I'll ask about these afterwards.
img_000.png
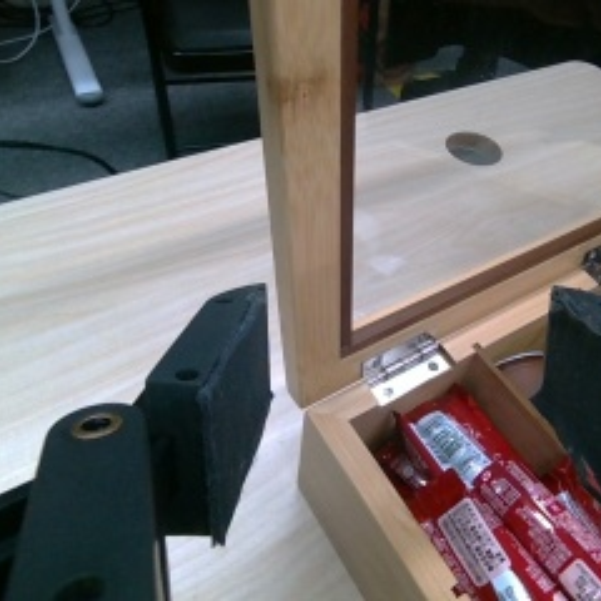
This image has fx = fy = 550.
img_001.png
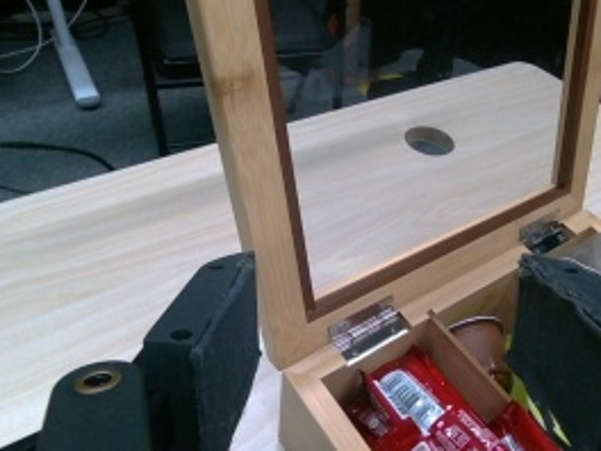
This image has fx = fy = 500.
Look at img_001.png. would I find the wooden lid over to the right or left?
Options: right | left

right

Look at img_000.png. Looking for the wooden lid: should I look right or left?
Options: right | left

right

